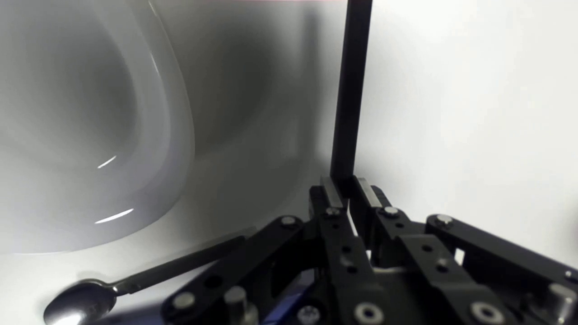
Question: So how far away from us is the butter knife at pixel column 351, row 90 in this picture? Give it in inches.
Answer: 5.9 inches.

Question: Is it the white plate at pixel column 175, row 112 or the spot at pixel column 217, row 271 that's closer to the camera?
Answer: The spot at pixel column 217, row 271.

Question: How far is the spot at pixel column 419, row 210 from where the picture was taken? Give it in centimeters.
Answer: 24.3 centimeters.

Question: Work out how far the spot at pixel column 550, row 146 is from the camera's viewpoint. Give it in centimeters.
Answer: 22.0 centimeters.

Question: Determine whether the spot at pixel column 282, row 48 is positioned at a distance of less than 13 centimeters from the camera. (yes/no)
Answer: No.

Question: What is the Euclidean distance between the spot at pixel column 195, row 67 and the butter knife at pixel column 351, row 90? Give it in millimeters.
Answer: 111 millimeters.

